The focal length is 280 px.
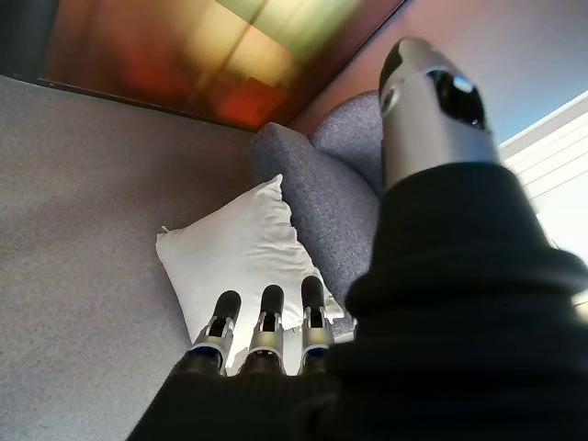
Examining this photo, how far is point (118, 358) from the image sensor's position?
1.888ft

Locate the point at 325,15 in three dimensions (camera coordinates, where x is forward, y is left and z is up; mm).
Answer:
(1058, -129, 794)

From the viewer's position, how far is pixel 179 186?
912mm

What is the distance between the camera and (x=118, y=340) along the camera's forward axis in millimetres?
593

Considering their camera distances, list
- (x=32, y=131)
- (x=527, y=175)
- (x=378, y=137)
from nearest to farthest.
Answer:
(x=32, y=131) < (x=378, y=137) < (x=527, y=175)

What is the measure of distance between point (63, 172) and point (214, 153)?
20.33 inches

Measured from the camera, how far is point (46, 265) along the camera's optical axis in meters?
0.572

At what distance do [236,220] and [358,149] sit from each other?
575mm

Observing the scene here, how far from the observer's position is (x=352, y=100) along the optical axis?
2.861 feet

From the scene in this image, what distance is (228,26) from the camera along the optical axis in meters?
0.911

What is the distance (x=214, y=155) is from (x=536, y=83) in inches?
47.86

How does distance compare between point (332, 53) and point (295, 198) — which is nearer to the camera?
point (295, 198)

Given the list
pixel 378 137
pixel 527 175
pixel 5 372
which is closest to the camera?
pixel 5 372

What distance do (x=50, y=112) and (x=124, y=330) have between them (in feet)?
1.995

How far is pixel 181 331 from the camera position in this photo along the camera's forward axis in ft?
2.258

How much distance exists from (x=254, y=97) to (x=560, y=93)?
1154 mm

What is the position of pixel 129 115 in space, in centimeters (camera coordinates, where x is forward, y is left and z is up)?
(91.1, 52.8, 35.7)

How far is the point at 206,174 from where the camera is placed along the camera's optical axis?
1022 millimetres

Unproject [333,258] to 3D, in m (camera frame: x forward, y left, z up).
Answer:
(0.675, -0.100, -0.081)

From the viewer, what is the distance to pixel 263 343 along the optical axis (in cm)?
11.3

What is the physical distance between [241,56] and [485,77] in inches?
36.85

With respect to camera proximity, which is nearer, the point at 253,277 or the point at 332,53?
the point at 253,277

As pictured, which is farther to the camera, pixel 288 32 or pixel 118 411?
pixel 288 32
